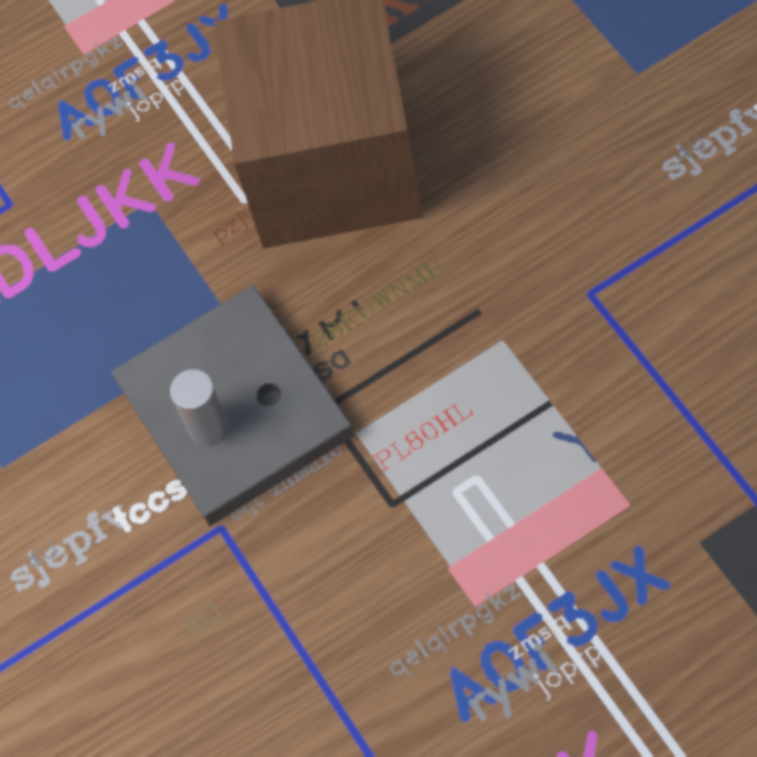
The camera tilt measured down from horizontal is 64°.
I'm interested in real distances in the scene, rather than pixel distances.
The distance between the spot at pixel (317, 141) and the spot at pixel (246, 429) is 93 mm.
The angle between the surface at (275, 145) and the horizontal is 1°.
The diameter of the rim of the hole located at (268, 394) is 8 mm.
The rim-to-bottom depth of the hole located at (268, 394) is 6 mm.
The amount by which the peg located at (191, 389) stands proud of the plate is 29 mm.
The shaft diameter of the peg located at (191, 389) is 13 mm.
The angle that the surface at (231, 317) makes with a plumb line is 90°.
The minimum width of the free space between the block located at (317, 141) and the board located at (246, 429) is 18 mm.
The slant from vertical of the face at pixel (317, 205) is 0°.
